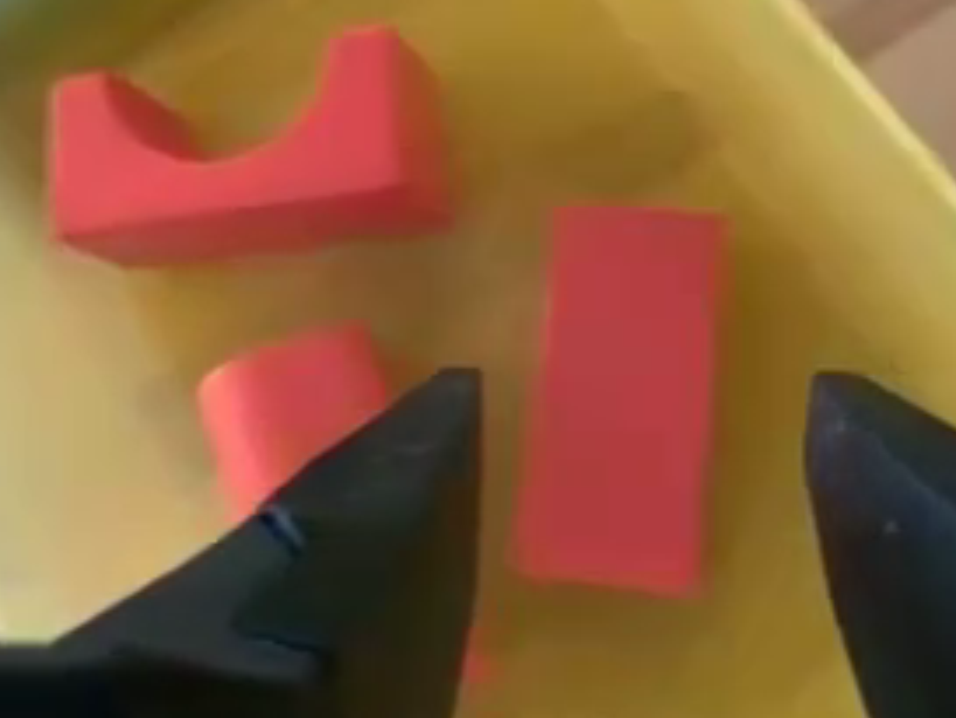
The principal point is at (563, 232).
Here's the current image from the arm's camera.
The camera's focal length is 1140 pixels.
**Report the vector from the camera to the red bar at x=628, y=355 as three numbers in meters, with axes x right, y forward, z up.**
(0.011, 0.182, -0.020)

